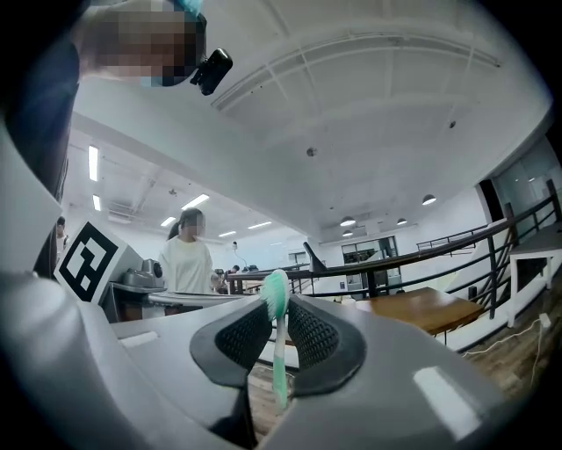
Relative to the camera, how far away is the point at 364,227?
19.655 feet

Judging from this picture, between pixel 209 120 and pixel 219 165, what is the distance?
2.286 ft

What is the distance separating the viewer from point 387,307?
61.6 centimetres

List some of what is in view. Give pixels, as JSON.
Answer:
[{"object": "green toothbrush", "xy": [277, 343]}]

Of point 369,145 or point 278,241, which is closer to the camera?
point 369,145

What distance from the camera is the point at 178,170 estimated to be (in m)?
1.290

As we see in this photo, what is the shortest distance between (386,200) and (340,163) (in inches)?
150.01

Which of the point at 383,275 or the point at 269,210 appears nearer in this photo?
the point at 269,210

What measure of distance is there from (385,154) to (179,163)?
14.619 ft

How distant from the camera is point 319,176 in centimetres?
368.2

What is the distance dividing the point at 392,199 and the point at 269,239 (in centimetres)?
605.3

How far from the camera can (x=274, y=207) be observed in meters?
2.931

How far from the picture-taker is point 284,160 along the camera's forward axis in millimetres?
3030

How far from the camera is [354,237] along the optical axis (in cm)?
603.1

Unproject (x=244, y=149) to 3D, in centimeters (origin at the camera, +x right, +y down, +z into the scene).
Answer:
(-65.8, -136.3, 211.4)

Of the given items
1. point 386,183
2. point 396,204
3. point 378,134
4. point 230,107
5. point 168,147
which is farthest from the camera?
point 396,204

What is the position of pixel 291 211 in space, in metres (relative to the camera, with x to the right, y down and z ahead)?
(0.259, -0.429, 3.658)

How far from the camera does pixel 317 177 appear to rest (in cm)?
371.6
